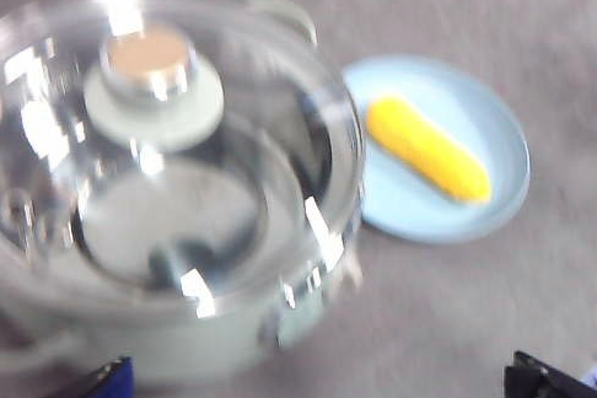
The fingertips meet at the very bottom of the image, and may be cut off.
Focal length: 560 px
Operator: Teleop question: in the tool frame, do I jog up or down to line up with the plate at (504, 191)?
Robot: Go down.
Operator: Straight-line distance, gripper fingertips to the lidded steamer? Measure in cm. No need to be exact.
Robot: My estimate: 33 cm.
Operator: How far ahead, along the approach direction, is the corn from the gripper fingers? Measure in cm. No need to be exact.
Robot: The corn is 38 cm ahead.
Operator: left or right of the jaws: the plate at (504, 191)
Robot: My answer: right.
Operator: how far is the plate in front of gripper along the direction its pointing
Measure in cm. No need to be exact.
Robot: Approximately 37 cm.
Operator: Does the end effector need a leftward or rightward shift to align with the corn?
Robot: Right, that's it.
